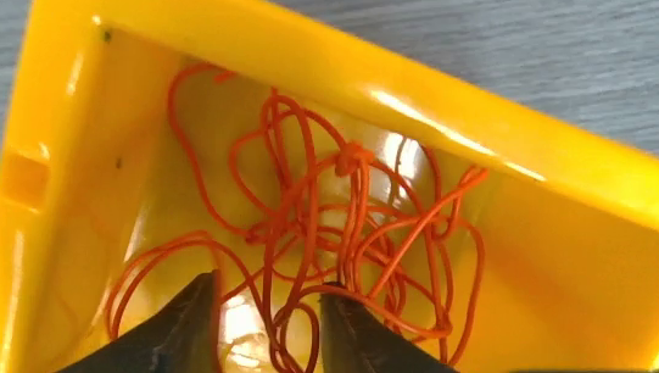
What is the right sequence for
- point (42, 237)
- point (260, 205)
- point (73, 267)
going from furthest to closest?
point (260, 205) → point (73, 267) → point (42, 237)

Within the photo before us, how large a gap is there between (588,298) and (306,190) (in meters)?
0.078

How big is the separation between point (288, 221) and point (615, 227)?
0.085 m

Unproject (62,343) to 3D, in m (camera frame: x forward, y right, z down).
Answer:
(0.114, -0.062, 0.036)

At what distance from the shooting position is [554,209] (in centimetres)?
12.9

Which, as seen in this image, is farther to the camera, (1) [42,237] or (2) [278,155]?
(2) [278,155]

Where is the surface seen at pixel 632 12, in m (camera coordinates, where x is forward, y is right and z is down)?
(0.160, 0.084, -0.048)

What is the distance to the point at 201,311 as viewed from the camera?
0.113 metres

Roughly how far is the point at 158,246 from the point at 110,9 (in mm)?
97

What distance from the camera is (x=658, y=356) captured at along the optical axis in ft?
0.314

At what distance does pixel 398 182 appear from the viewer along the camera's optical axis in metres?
0.158

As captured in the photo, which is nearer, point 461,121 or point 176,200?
point 461,121

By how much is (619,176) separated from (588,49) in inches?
3.49

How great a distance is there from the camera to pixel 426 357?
89 mm

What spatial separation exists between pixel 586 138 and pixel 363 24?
0.081 m

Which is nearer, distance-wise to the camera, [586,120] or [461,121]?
[461,121]

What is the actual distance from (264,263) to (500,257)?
67mm

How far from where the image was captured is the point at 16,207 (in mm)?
78

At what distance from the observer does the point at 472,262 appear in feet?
0.537

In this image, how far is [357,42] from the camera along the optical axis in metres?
0.077

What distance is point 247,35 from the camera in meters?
0.074

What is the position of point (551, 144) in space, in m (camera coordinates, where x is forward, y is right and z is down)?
(0.083, 0.033, -0.006)

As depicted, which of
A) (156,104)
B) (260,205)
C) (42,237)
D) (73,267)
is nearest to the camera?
(42,237)
